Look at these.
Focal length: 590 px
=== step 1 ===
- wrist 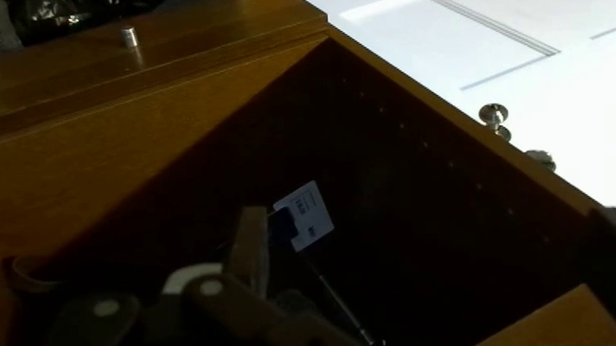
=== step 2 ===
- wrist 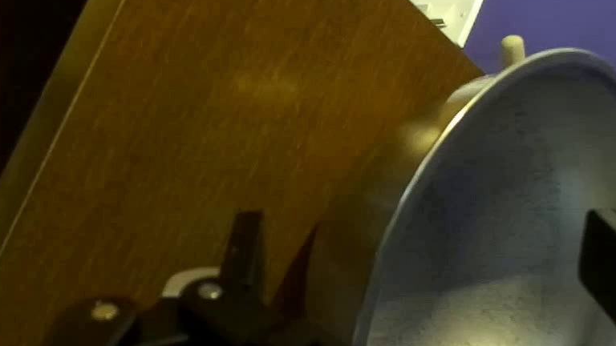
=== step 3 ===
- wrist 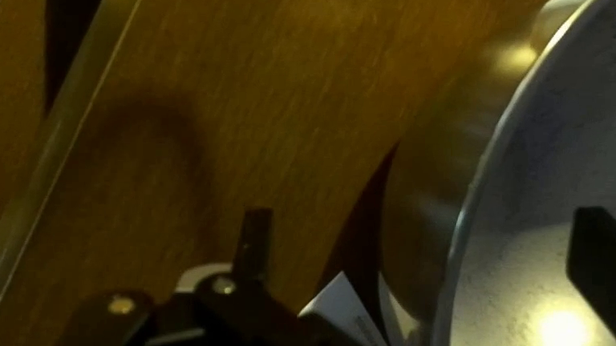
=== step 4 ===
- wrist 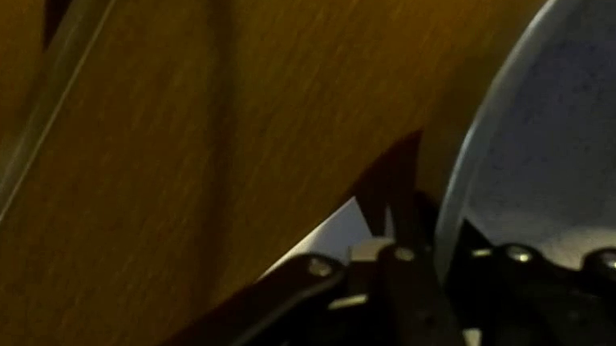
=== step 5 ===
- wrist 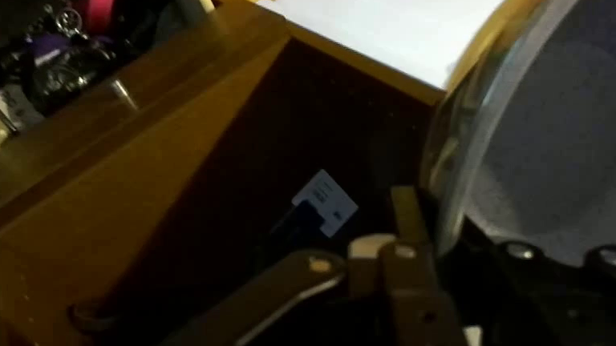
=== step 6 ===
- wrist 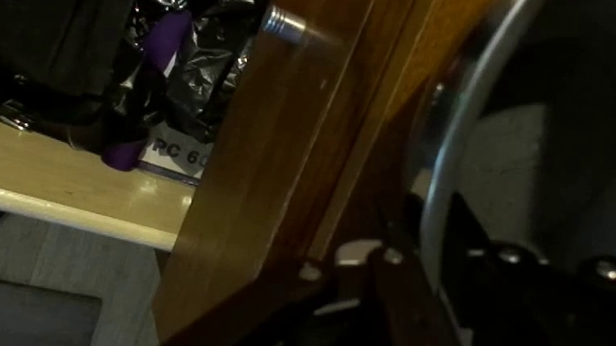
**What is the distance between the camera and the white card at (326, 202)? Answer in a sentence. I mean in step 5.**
It's roughly 70.4 cm from the lens.

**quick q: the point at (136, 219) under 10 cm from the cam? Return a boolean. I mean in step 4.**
false

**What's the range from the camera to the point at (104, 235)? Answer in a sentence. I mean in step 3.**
The depth is 17.2 cm.

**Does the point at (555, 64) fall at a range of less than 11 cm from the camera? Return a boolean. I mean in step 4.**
false

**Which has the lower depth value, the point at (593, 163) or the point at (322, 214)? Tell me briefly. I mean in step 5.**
Looks like the point at (593, 163).

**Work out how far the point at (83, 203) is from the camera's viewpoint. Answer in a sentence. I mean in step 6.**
I'd estimate 35.3 cm.

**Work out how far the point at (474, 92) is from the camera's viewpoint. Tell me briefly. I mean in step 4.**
Roughly 14.1 cm.

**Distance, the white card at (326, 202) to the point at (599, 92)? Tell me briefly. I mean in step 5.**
Best guess: 51.8 cm.

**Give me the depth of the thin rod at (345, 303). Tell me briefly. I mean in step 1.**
Roughly 66.3 cm from the viewpoint.

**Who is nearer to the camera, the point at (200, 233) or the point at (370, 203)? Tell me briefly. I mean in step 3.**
the point at (200, 233)

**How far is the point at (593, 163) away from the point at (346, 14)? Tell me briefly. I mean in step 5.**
Roughly 143.9 cm.

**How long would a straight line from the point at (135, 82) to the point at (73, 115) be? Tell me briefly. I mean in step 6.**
About 5.4 cm, straight-line.

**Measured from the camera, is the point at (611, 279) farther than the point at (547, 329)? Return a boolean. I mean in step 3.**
false

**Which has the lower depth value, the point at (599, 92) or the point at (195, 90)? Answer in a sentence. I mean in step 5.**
The point at (599, 92) is the nearer one.

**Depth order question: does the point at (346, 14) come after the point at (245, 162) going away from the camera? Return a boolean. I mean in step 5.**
true

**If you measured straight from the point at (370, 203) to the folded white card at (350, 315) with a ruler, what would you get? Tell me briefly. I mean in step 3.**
Looks like 4.7 cm.

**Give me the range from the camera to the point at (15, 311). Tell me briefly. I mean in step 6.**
Roughly 127.8 cm.

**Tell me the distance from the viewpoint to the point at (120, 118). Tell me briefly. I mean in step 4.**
16.7 cm from the camera.

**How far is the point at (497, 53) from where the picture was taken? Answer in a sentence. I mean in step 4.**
The camera is 13.9 cm from the point at (497, 53).

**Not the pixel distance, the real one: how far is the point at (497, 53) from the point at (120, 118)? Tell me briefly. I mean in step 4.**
Roughly 10.3 cm.

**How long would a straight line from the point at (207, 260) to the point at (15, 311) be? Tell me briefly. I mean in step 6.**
Just about 118.1 cm.

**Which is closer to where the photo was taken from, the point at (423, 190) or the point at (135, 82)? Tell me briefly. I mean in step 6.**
The point at (423, 190), it seems.

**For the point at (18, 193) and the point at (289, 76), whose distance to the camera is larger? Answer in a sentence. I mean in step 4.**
The point at (289, 76) is further.

